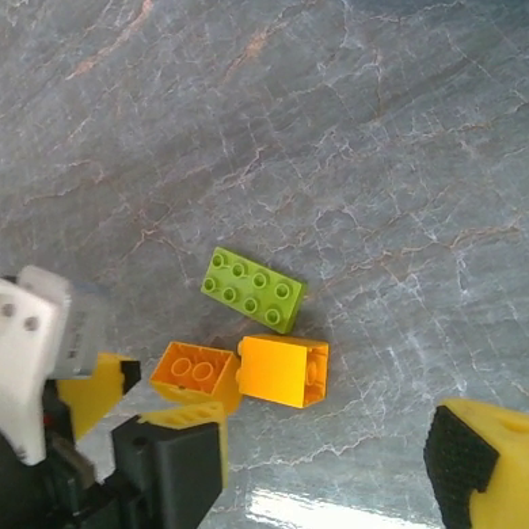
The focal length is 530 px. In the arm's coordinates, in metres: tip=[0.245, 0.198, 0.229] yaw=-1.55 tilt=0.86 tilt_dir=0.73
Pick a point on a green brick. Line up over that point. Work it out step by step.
Green brick: at (248, 288)
Going straight down, the gripper lands at: (454, 347)
Gap right in the picture: about -0.110 m
Gap up in the picture: about 0.031 m
Picture right, in the arm's axes = (cos(yaw), sin(yaw)) = (cos(-1.55), sin(-1.55)) = (0.021, -1.000)
Picture up, in the arm's axes = (-sin(yaw), cos(yaw)) = (1.000, 0.021)
Move = gap right * picture right + gap up * picture up = -0.110 * (0.021, -1.000) + 0.031 * (1.000, 0.021) = (0.029, 0.111) m
New position = tip + move = (0.245, 0.198) + (0.029, 0.111) = (0.274, 0.309) m
Distance to move = sqrt(0.029^2 + 0.111^2) = 0.115 m
Lined up before moving (within 0.02 m)? 0.115 >= 0.02, so no
